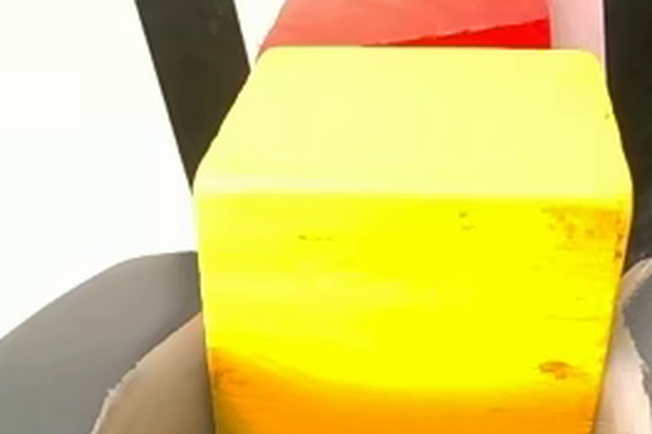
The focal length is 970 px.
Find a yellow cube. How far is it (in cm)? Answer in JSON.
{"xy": [412, 209], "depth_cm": 8.8}
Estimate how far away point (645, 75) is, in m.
0.166
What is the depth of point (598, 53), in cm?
16.6
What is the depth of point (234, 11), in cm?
17.3
